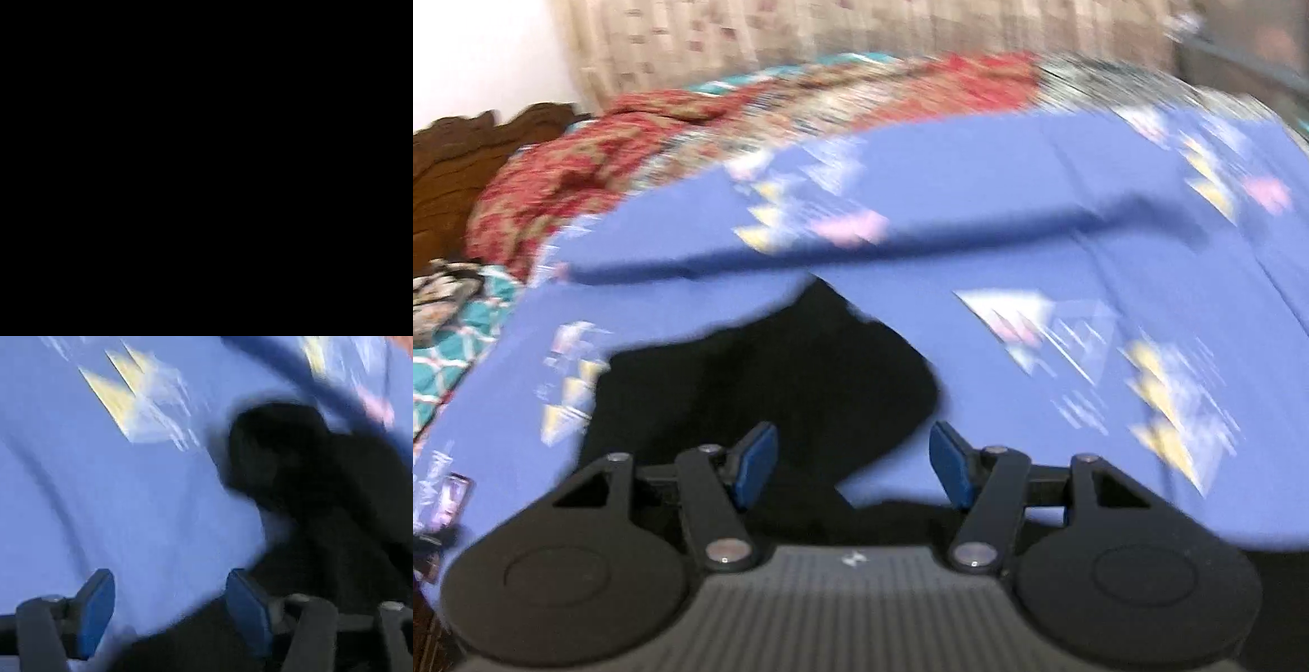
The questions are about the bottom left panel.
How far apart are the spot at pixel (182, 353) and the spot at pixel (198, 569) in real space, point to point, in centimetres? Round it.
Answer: 27 centimetres
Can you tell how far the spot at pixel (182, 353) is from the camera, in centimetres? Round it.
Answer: 43 centimetres
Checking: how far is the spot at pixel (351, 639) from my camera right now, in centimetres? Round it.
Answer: 9 centimetres
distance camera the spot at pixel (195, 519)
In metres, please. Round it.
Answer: 0.28 metres
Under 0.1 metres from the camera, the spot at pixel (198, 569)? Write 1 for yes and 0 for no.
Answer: 0
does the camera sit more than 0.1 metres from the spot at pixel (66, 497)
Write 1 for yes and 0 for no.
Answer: 1
